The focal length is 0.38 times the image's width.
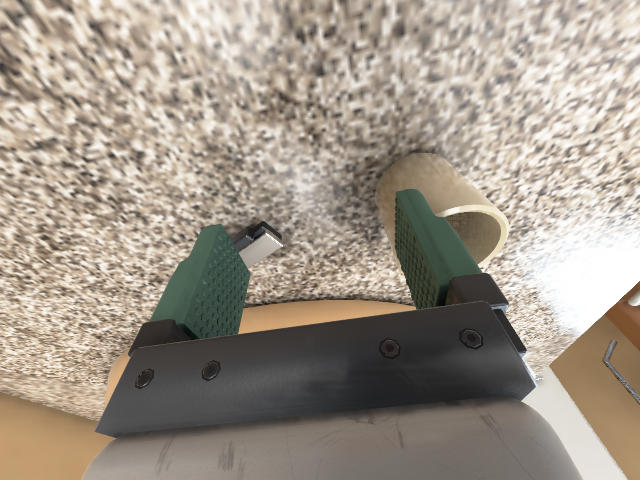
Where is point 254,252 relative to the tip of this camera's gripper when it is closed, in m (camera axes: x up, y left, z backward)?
(-0.011, 0.049, -0.076)

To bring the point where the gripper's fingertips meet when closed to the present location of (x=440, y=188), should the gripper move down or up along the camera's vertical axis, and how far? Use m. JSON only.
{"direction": "up", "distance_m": 0.026}

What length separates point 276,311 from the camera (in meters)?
0.27

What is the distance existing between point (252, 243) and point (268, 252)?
0.050 feet

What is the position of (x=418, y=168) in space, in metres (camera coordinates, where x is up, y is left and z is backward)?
(0.043, -0.059, -0.156)

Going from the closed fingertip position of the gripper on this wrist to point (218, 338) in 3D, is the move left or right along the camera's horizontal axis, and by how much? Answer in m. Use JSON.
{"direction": "left", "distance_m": 0.024}

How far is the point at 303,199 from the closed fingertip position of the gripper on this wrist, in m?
0.07

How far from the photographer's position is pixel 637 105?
16.3cm

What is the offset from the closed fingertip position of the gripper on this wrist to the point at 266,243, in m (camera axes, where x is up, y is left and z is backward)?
(-0.004, 0.039, -0.071)

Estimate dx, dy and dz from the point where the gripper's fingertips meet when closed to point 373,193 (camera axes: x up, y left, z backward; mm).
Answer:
(33, -43, -61)

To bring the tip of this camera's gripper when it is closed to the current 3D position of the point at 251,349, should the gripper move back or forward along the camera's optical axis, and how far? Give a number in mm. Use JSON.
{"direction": "back", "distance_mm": 66}

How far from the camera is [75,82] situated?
0.13 meters

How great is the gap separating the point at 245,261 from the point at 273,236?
3.6 centimetres

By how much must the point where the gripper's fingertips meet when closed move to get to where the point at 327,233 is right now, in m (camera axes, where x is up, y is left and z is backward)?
(0.004, -0.009, -0.085)

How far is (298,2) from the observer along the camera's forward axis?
0.388ft

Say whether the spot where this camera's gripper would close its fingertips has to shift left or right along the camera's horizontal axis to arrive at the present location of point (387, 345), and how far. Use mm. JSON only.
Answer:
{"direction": "right", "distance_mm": 18}

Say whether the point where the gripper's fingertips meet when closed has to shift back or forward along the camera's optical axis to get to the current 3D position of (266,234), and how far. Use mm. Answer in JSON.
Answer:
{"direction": "forward", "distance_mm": 65}

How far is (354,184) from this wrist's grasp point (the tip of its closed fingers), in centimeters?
7.2

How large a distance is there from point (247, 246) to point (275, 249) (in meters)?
0.02

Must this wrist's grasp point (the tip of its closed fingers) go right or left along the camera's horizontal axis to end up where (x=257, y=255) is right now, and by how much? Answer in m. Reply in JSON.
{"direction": "left", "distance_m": 0.048}
